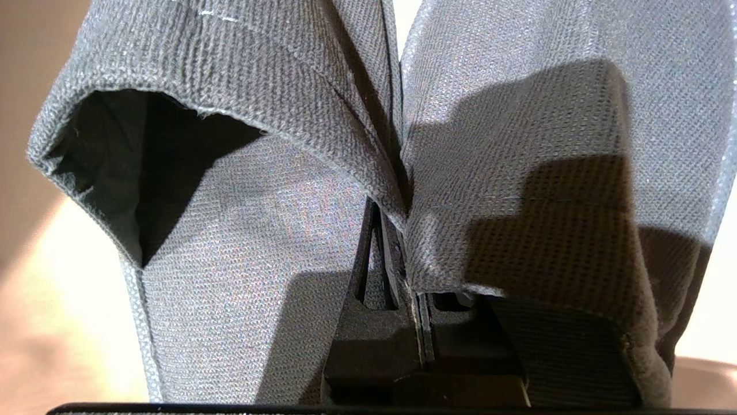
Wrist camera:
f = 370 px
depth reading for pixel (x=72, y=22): 42 centimetres.
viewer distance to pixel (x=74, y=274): 48 centimetres.
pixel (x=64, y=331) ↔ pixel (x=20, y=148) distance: 25 centimetres.
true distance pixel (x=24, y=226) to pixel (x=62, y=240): 7 centimetres.
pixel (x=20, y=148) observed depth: 47 centimetres.
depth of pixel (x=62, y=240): 48 centimetres.
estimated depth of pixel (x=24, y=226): 49 centimetres.
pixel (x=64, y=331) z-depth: 50 centimetres.
